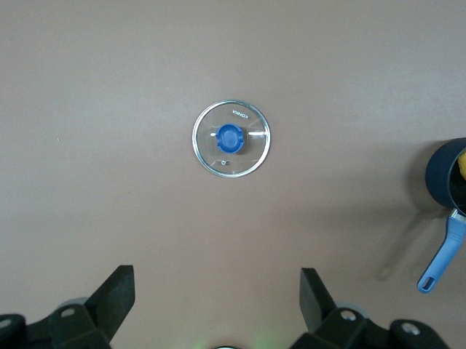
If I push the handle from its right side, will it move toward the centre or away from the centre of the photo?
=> toward the centre
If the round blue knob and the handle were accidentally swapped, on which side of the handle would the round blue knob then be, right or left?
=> right
